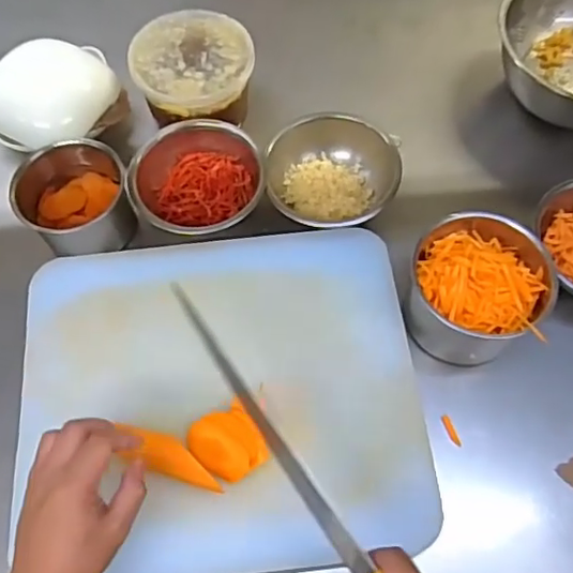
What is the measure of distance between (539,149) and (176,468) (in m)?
0.62

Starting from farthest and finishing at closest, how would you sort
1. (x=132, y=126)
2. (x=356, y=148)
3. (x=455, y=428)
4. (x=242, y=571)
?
(x=132, y=126) → (x=356, y=148) → (x=455, y=428) → (x=242, y=571)

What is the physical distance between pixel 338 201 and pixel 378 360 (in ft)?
0.68

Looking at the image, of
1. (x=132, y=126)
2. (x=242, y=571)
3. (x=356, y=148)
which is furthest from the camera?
(x=132, y=126)

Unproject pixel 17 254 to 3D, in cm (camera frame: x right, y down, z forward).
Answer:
(-32.0, -3.8, 73.7)

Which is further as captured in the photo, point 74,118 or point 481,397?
point 74,118

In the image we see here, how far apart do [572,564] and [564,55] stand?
2.076ft

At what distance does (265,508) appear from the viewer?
550 mm

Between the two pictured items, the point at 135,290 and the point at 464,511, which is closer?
the point at 464,511

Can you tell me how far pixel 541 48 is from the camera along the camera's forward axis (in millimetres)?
837

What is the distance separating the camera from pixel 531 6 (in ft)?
2.60

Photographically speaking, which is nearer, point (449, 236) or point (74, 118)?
point (449, 236)

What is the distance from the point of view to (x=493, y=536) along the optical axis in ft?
1.89

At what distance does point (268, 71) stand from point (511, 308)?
49.6 centimetres

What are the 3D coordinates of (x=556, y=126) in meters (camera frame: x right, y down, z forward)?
(0.351, -0.207, 0.819)

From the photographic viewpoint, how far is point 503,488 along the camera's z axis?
0.60 meters

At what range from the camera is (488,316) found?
0.60 m

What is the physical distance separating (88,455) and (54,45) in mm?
499

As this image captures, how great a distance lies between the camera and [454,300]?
2.010 ft

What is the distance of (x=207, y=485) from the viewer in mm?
564

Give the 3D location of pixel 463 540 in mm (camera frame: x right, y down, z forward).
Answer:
(163, 235, 573)

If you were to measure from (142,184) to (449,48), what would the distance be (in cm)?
46.8

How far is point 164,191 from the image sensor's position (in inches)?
29.26
